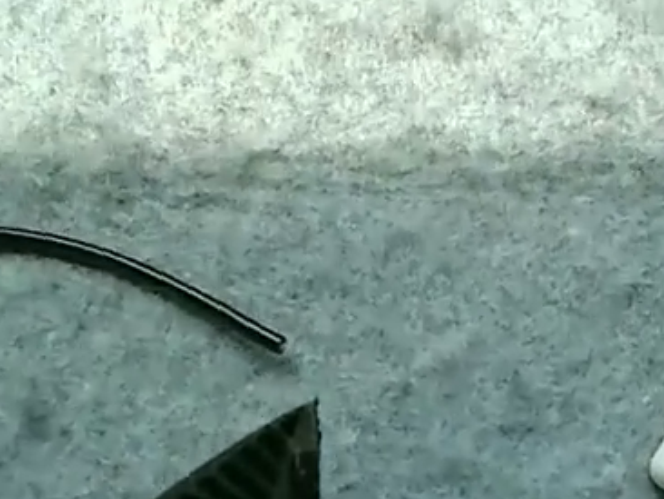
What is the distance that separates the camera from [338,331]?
0.546ft

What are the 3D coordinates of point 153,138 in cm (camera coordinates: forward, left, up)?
(17.7, 3.8, 2.3)

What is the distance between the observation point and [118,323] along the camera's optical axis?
17.0cm

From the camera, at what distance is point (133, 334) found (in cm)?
17.0

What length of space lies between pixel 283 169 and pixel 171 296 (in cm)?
3.5

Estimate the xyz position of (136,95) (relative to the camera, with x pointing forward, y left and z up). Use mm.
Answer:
(179, 41, 32)

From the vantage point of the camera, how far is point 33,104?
0.180m

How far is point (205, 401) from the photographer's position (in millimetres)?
166

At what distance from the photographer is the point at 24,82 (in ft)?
0.595

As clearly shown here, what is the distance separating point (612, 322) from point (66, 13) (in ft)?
0.433

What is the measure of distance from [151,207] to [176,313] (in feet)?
0.075

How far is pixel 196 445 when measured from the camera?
16.5 centimetres

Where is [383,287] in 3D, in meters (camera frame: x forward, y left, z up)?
(0.167, -0.011, -0.008)

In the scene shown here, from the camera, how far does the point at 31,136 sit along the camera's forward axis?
7.06 inches

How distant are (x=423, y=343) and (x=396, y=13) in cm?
7.0

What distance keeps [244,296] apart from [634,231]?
0.081 metres

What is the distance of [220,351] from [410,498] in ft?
0.160

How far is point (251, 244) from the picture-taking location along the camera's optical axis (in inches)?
6.75
